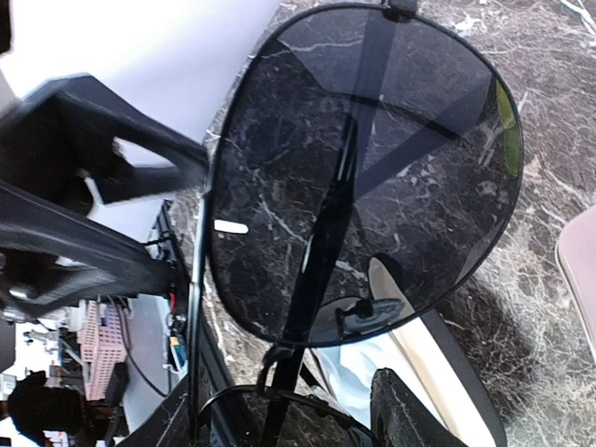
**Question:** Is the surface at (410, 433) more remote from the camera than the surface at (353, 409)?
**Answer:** no

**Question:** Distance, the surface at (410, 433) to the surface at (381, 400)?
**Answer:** ~1 in

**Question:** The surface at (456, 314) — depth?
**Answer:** ~8 in

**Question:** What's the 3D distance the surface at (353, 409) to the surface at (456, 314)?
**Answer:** ~4 in

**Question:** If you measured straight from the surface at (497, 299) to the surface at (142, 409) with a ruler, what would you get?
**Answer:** ~27 in

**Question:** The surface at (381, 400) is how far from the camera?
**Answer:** ~3 in

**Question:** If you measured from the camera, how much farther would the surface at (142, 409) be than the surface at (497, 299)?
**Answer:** ~15 in

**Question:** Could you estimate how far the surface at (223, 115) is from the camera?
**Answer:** ~22 in

